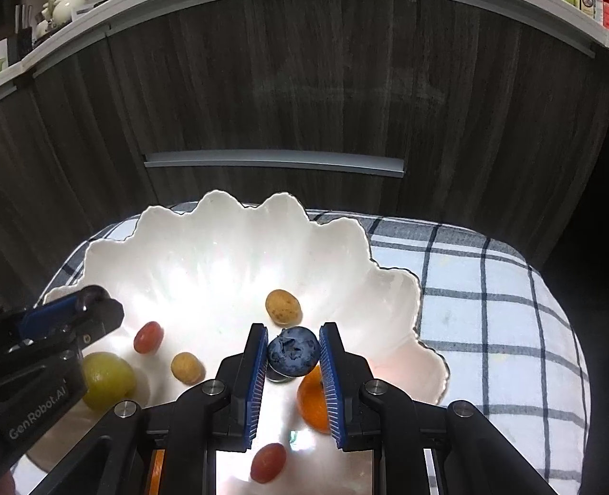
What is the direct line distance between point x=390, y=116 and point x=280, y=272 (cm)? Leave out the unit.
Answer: 36.7
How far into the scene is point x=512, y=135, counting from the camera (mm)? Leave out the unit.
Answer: 408
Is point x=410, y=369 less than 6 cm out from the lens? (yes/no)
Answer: no
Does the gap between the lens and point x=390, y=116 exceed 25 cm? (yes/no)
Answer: yes
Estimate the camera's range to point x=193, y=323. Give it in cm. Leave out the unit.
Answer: 23.0
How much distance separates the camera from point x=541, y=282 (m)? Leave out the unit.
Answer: 0.238
